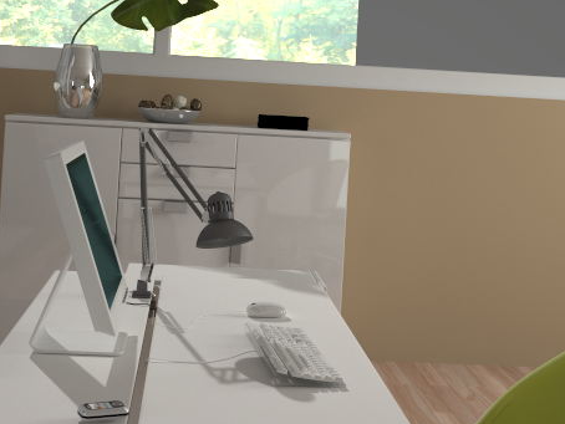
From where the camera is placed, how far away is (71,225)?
2.20 meters

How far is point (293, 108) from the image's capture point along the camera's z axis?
5.23m

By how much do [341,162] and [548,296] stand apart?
132 cm

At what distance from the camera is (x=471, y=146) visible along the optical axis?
5322mm

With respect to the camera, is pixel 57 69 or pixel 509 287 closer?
pixel 57 69

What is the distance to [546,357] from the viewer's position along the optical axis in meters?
5.47

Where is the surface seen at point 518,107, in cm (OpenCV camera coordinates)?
(115, -51, 531)

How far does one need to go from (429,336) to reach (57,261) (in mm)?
1822

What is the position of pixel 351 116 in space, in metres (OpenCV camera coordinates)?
(0.33, -0.46, 5.25)

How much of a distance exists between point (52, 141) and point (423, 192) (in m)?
1.78

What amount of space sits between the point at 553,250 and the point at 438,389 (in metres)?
0.98

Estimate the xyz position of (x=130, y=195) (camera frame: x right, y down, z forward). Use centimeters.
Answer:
(-67, -7, 484)

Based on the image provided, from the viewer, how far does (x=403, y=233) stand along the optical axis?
535 centimetres

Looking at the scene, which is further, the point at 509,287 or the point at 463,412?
the point at 509,287

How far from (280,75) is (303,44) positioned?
19cm

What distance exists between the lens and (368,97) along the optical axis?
5252mm

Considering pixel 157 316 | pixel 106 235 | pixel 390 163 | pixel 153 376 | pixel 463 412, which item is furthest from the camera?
pixel 390 163

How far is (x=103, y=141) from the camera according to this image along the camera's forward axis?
481cm

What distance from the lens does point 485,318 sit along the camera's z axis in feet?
17.8

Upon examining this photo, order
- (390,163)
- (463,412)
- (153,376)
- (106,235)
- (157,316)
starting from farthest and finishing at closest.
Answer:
(390,163)
(463,412)
(157,316)
(106,235)
(153,376)

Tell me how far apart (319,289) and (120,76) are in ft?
7.28

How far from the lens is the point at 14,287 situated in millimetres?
4847
